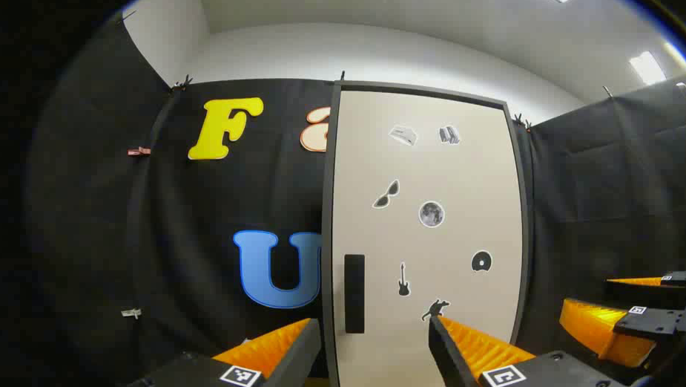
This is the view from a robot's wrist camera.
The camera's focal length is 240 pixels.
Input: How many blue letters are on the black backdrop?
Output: There is one blue letter on the black backdrop.
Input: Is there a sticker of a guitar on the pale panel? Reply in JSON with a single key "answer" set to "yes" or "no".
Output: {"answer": "yes"}
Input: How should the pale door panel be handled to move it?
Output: Grip it by the dark vertical handle near its left edge and move it gently, keeping clear of the stickers.
Input: Tell me: the spot at (446, 84) or the cabinet door at (423, 249), which is nearer the camera?
Output: The cabinet door at (423, 249).
Input: If you measured from the camera, would the dark rectangular handle at (354, 294) or the spot at (480, 68) be closer?
Output: The dark rectangular handle at (354, 294).
Input: Of the spot at (410, 156) and the spot at (214, 177), which has the smaller depth?
Output: The spot at (410, 156).
